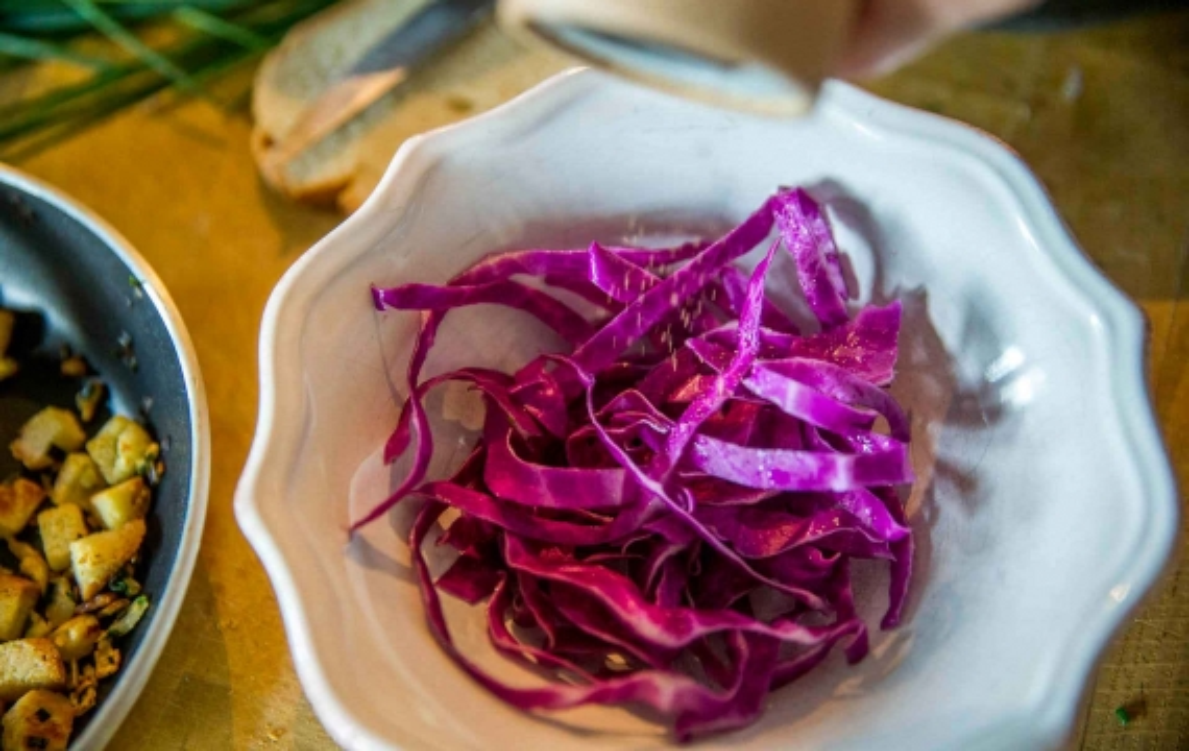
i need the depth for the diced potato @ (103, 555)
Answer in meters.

Roughly 0.368 meters from the viewpoint.

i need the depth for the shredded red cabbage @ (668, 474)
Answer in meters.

Roughly 0.332 meters from the viewpoint.

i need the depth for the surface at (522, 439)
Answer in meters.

Roughly 0.356 meters from the viewpoint.

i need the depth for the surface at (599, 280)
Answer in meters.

Roughly 0.356 meters from the viewpoint.

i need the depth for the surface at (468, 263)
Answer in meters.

Roughly 0.364 meters from the viewpoint.

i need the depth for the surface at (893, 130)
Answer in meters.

Roughly 0.336 meters from the viewpoint.

